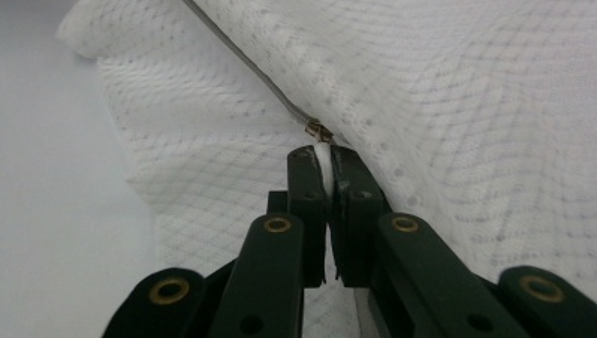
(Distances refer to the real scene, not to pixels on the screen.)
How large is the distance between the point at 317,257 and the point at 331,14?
0.119 m

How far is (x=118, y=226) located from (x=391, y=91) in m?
0.125

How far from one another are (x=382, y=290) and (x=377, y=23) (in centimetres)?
12.3

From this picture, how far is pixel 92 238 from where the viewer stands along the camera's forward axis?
0.142 metres

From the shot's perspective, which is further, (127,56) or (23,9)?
(23,9)

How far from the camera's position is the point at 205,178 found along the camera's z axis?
125 millimetres

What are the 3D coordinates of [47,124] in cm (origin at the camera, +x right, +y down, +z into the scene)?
(-13.4, -2.4, 17.3)

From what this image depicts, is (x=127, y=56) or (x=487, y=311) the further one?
(x=127, y=56)

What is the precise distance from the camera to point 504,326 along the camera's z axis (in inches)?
1.83

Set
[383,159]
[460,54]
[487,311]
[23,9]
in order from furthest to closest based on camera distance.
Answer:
[23,9], [460,54], [383,159], [487,311]

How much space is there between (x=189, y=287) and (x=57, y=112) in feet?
0.554

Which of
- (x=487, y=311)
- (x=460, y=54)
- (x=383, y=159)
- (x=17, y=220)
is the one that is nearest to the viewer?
(x=487, y=311)

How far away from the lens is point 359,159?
0.304 feet

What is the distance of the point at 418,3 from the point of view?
14.5cm

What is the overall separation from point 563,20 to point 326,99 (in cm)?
11.0

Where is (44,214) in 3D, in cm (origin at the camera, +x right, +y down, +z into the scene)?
(-11.9, 2.1, 15.3)

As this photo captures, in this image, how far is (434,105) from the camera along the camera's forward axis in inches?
4.49

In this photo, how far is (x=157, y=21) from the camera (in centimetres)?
16.0

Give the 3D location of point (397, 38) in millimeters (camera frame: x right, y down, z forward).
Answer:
(44, -59, 144)

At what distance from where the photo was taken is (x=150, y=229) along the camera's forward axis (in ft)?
0.431

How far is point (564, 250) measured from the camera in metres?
0.099

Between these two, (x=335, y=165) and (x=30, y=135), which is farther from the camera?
(x=30, y=135)

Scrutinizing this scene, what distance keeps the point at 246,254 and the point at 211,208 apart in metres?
0.060
